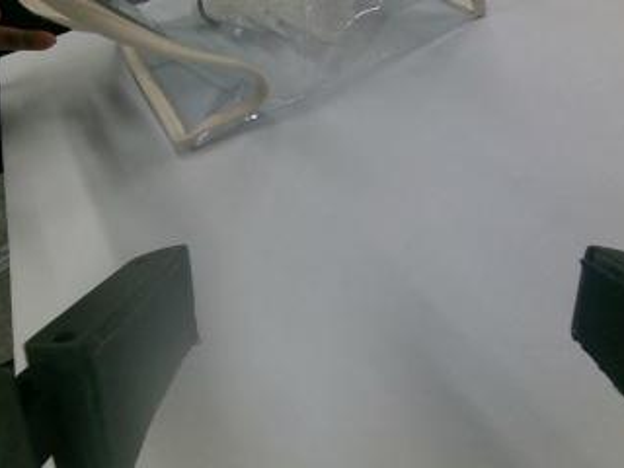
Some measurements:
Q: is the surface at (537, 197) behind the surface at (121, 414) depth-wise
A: Yes
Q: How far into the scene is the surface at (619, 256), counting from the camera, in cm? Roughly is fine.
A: The camera is 8 cm from the surface at (619, 256).
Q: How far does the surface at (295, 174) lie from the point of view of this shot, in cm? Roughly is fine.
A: Maybe 25 cm.
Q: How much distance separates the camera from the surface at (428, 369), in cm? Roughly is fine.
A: The depth is 17 cm.
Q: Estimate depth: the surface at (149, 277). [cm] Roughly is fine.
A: Depth: 8 cm.
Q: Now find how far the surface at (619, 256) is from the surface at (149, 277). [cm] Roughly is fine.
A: roughly 9 cm
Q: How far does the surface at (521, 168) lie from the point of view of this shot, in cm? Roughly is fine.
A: Depth: 21 cm.
